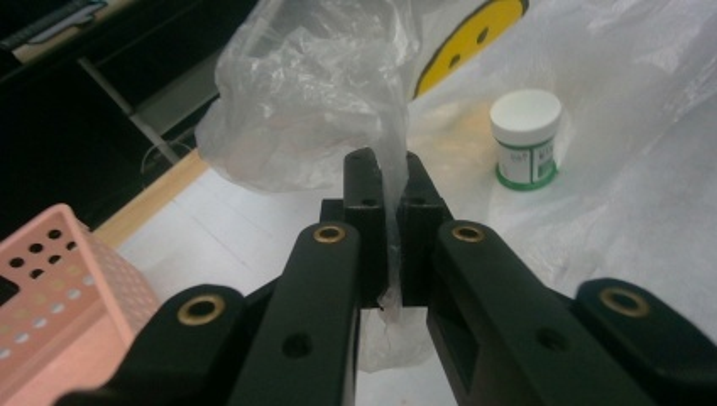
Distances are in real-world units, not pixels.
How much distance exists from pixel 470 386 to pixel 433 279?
0.084ft

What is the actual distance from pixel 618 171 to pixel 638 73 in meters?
0.108

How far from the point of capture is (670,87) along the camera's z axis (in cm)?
26.7

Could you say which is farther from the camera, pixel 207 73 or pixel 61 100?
pixel 207 73

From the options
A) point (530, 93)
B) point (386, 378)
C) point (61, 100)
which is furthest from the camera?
point (61, 100)

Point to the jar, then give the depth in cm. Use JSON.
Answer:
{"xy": [526, 141], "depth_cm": 22.0}

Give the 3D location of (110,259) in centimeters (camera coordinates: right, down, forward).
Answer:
(-17.7, 4.0, 25.9)

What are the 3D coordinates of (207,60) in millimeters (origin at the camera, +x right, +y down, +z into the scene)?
(-667, -630, 1602)

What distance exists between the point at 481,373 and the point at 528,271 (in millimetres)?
20

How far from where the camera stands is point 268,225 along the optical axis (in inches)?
12.21

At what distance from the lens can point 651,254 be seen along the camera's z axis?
197 millimetres

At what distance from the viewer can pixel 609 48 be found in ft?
1.036

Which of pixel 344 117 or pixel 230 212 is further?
pixel 230 212

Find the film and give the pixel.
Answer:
(313, 93)

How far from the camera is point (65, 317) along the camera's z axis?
0.296 metres

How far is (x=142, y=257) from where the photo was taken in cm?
33.7

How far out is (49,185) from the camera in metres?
1.486

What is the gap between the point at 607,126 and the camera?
0.262m

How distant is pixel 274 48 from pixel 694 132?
0.270 meters
